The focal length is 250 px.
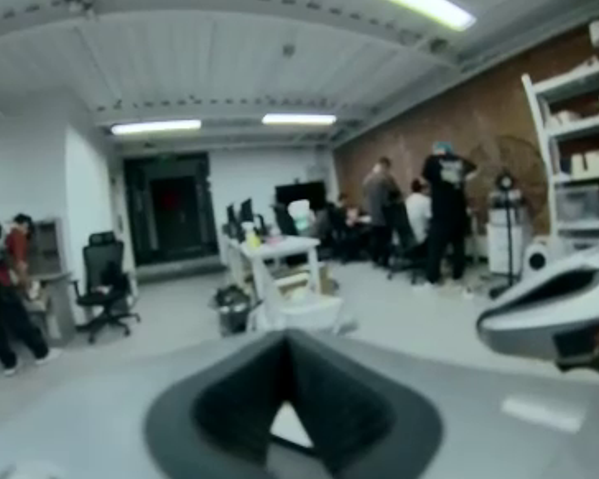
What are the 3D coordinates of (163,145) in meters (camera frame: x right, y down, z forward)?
(-2.384, -1.618, 3.761)

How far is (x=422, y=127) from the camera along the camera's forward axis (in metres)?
3.390

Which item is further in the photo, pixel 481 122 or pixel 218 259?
pixel 218 259

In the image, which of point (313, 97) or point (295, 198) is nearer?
point (313, 97)

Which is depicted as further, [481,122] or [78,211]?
[481,122]

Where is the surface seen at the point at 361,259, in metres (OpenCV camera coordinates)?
(1.052, 0.345, 4.200)

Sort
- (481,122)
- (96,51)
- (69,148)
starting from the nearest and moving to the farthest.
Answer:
(96,51)
(69,148)
(481,122)

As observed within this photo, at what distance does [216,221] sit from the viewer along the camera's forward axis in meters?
4.372

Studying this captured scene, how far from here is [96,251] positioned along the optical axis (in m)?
2.220

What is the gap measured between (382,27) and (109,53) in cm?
275.7

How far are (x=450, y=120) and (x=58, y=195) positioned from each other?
16.199 feet

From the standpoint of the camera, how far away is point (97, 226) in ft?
8.901

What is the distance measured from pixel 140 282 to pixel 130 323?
202.4 centimetres

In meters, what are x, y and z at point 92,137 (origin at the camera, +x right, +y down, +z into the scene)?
(-2.820, -1.335, 2.544)

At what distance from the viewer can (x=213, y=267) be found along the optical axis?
4.652 meters

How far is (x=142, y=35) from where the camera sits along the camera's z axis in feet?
4.973

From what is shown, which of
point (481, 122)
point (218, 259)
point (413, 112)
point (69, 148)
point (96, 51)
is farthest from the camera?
point (218, 259)

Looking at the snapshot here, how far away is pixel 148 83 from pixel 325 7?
213.9cm

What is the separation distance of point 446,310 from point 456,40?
9.922ft

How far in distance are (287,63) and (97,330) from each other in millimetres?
3652

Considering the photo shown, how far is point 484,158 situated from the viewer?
6.289 feet

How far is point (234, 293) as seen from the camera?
2049 millimetres

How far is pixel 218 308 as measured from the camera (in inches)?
74.54
